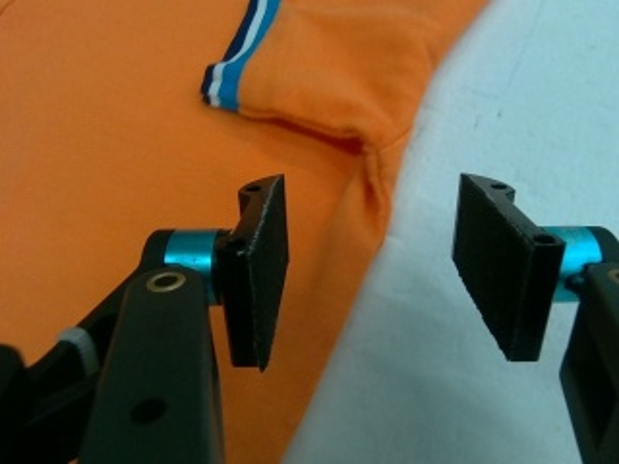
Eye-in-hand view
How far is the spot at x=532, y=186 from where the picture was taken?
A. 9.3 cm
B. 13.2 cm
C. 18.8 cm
B.

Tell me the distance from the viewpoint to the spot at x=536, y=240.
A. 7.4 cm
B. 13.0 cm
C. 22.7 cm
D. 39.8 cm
A.

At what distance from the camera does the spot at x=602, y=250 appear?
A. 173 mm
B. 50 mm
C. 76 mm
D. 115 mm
C.

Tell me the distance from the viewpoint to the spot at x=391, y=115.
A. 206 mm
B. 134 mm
B.

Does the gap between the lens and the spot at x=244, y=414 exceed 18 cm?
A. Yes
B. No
B.

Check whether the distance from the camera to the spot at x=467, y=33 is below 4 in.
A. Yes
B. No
B.

